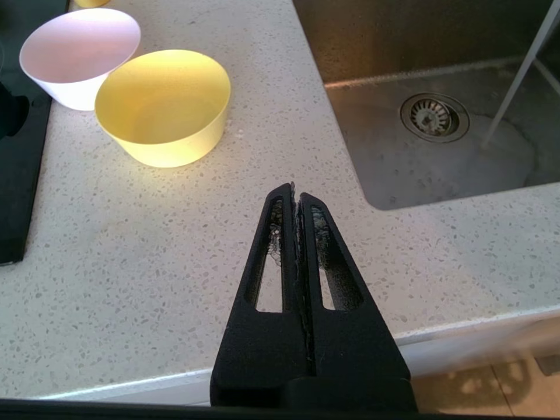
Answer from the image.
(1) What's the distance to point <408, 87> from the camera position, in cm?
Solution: ~71.3 cm
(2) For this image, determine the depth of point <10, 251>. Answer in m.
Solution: ~0.300 m
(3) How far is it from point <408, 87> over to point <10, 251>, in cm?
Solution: ~67.2 cm
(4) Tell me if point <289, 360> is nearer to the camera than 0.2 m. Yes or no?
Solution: yes
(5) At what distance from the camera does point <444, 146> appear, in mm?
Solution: ~639 mm
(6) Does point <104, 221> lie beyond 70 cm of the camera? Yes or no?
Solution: no
